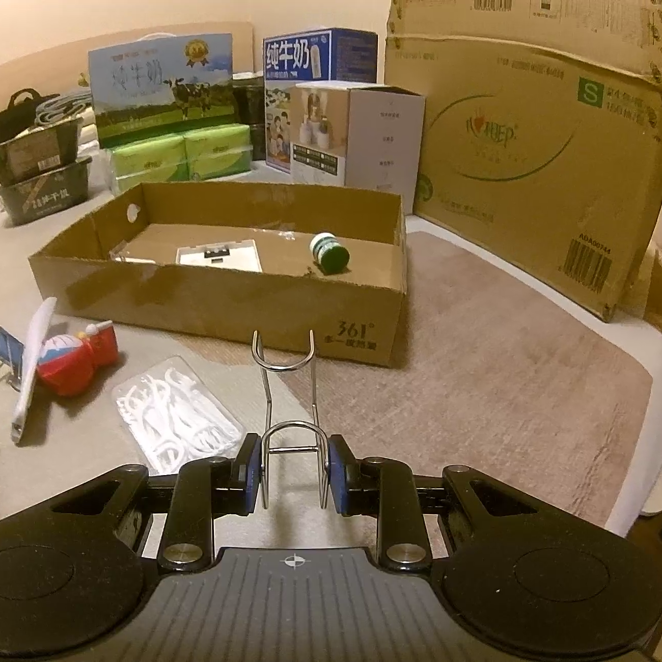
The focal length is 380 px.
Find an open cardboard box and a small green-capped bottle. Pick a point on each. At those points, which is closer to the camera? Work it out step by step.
Open cardboard box: pixel (214, 301), depth ≈ 27.1 cm
Small green-capped bottle: pixel (328, 252), depth ≈ 35.8 cm
Depths: 27.1 < 35.8
Closer to the camera: open cardboard box
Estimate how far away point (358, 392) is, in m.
0.26
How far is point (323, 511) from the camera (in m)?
0.19
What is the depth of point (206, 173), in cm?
63.7
